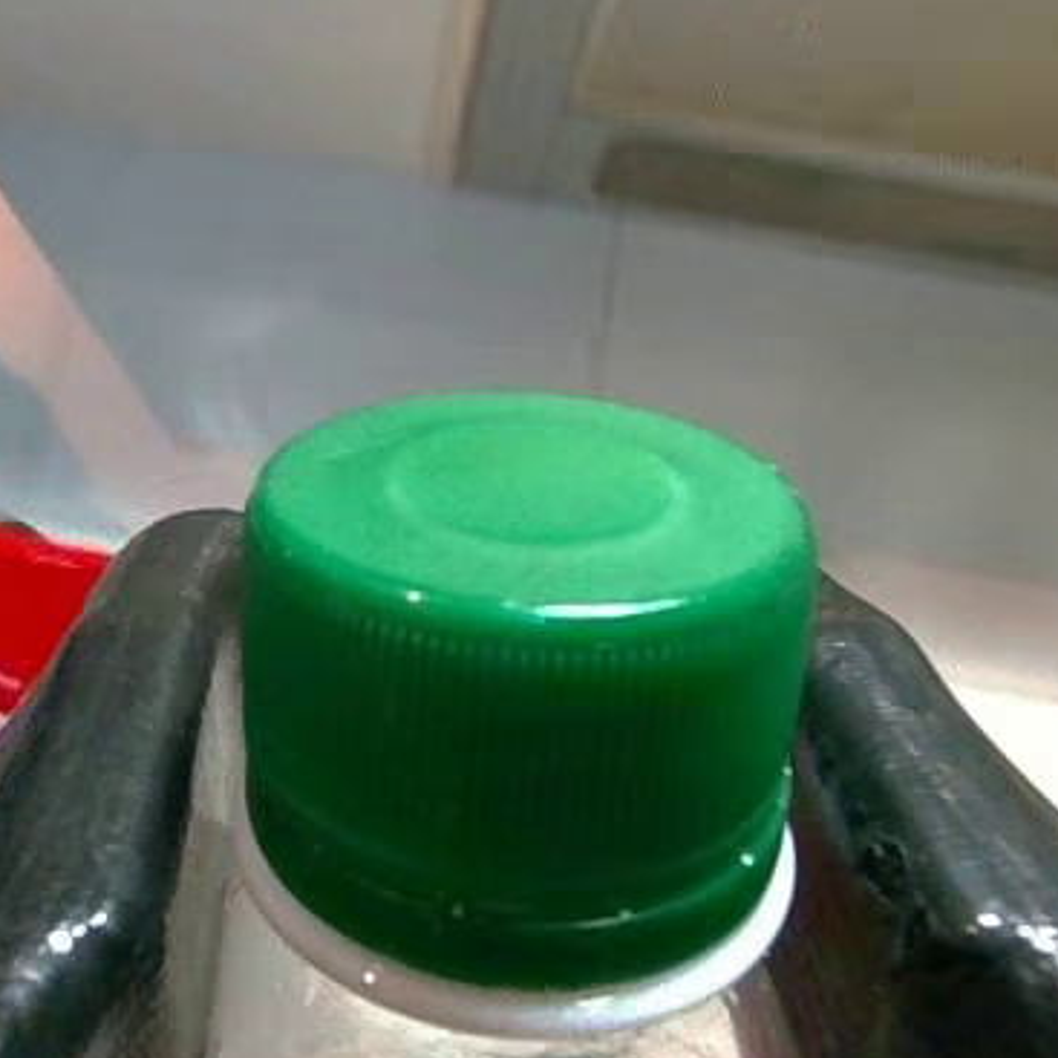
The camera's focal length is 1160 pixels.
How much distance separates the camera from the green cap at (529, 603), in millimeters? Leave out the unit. 55
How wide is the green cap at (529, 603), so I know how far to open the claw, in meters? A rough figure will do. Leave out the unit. 0.03
